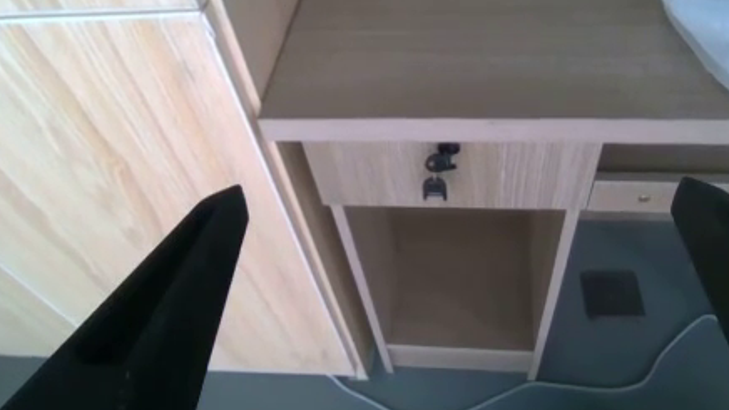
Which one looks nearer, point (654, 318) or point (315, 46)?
point (315, 46)

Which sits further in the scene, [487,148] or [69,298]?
[69,298]

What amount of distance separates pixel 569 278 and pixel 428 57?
0.719 m

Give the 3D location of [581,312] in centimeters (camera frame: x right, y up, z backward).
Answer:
(43.8, -21.6, -106.7)

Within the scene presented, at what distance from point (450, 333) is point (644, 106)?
0.592 metres

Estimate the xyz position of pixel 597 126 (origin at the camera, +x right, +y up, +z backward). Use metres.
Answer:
(0.204, 0.068, -0.465)

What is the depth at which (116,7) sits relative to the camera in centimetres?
44.0

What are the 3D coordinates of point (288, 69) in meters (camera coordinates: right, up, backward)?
(-0.072, 0.132, -0.552)

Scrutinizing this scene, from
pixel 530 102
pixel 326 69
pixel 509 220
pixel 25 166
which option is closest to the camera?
pixel 530 102

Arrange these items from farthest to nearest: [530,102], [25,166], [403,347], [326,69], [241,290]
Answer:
[403,347] > [241,290] > [25,166] > [326,69] > [530,102]

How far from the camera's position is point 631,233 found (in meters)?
1.167

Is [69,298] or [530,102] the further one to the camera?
[69,298]

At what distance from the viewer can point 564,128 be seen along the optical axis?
470 mm

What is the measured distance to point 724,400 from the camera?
3.065 ft

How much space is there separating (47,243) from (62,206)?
9.8cm

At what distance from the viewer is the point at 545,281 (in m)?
0.783

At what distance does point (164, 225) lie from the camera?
2.168ft

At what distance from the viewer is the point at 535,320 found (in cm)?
88.6

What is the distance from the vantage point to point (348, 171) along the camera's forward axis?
0.569 meters

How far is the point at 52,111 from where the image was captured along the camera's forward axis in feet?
1.759

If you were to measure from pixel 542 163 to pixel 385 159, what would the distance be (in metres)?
0.154

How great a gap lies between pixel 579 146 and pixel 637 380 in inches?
26.74

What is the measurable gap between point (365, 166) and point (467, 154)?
0.338ft
